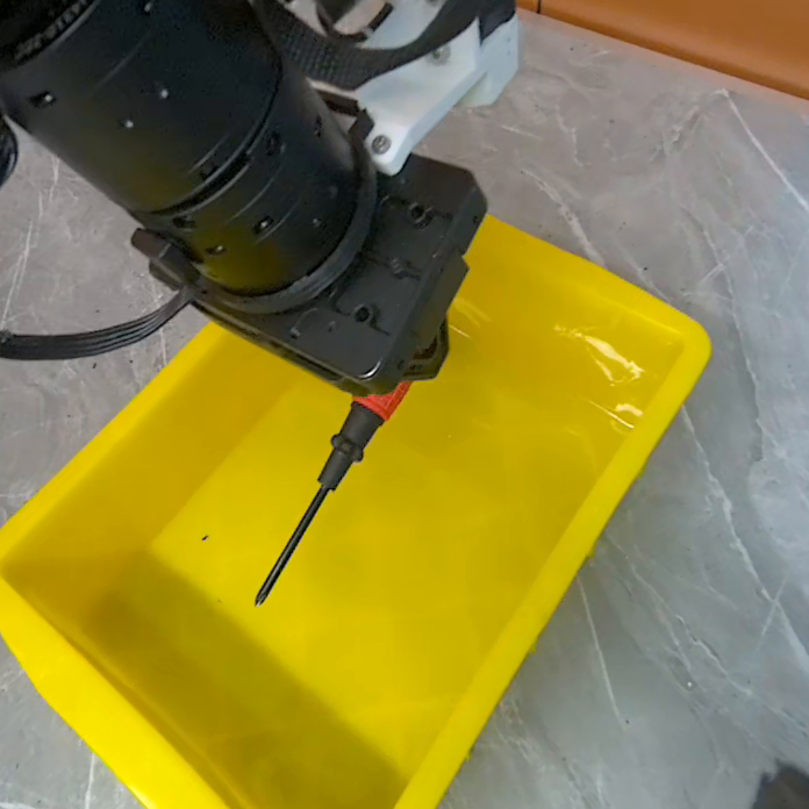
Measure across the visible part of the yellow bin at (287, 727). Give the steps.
Actual size ~ 18.0 cm
Opposite edges: (124, 409), (528, 651)
Apparent size = sqrt((528 - 124)**2 + (651 - 409)**2) = 471 px
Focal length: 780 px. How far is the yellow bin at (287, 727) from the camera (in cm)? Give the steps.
Distance = focal length * actual size / apparent size = 780 * 18.0 / 471 = 29.8 cm
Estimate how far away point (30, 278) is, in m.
0.472
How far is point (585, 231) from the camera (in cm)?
44.1
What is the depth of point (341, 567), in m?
0.346
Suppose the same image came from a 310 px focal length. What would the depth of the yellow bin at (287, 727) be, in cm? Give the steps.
Distance = focal length * actual size / apparent size = 310 * 18.0 / 471 = 11.8 cm
